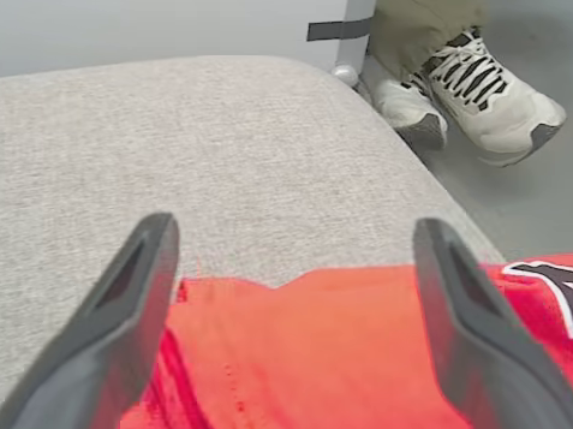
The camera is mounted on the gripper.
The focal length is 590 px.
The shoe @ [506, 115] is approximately 10.4 centimetres in width.
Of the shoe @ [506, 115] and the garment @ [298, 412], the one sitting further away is the shoe.
